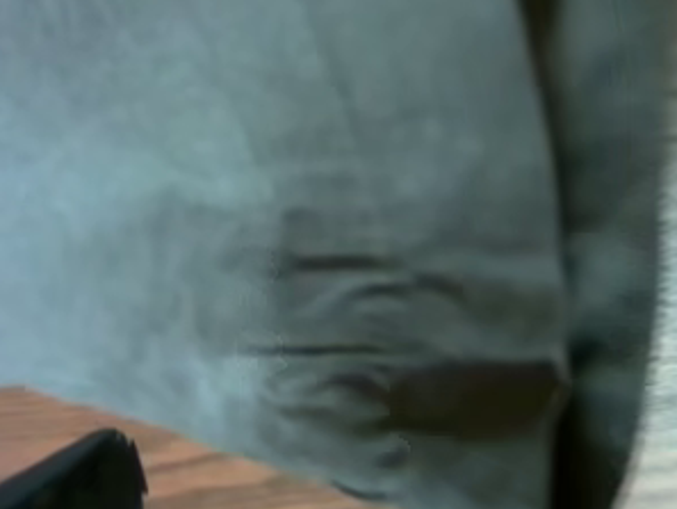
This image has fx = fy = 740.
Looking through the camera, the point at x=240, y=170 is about 16cm away.
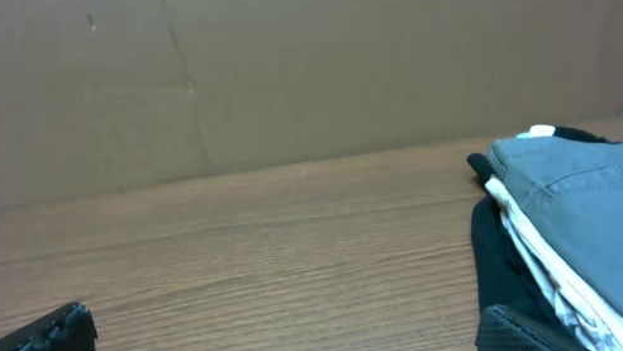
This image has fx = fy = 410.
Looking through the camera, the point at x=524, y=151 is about 41cm away.
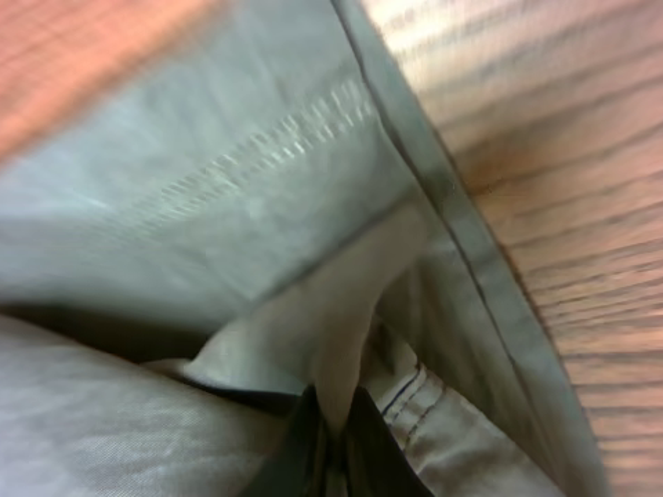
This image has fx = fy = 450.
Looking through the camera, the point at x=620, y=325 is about 12cm away.
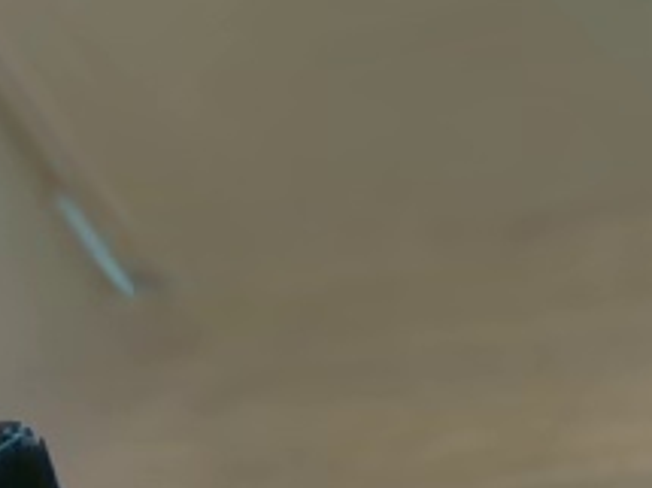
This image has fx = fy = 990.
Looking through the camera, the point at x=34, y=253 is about 112cm away.
